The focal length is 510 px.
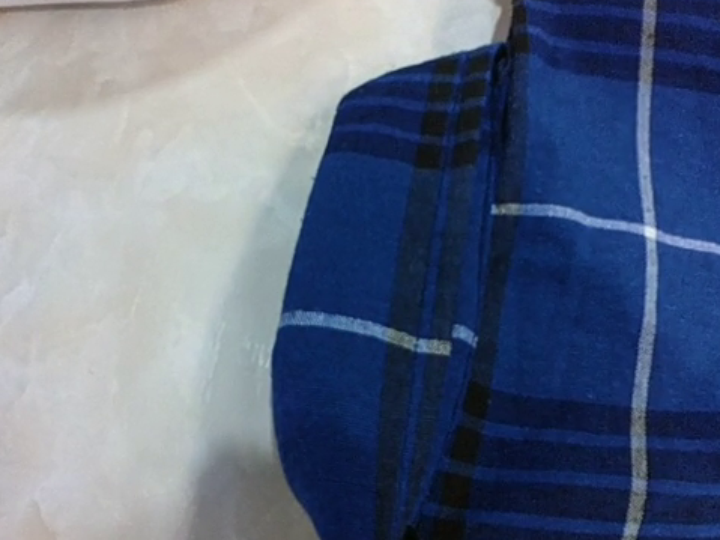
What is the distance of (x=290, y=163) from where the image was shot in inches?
5.17

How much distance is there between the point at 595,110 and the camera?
12.6cm

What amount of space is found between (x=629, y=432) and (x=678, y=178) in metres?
0.07

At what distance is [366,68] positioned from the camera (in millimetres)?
144

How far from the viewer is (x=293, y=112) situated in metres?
0.14

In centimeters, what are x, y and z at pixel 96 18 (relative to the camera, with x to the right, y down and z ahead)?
(-9.5, -9.1, 15.2)

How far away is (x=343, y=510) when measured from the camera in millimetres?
84

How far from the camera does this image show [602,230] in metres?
0.11

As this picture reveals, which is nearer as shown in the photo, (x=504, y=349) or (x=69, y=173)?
(x=504, y=349)

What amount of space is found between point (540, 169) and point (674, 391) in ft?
0.20

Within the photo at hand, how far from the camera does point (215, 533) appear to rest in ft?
0.32

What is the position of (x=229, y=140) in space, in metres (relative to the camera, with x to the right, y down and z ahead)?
(-0.036, -0.035, 0.134)

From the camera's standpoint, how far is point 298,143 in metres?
0.13

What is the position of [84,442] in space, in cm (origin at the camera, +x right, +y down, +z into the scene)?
(-6.5, 4.0, 10.4)

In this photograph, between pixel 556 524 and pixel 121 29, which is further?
pixel 121 29

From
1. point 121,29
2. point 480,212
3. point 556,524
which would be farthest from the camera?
point 121,29

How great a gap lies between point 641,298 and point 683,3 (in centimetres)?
10.3

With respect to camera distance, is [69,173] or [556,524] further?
[69,173]

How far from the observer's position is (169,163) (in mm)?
131

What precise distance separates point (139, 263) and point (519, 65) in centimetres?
11.3

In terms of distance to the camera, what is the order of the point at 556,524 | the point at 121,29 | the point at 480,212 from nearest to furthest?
1. the point at 556,524
2. the point at 480,212
3. the point at 121,29

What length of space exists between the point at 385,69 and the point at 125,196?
0.271ft

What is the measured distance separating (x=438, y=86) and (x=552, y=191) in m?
0.04
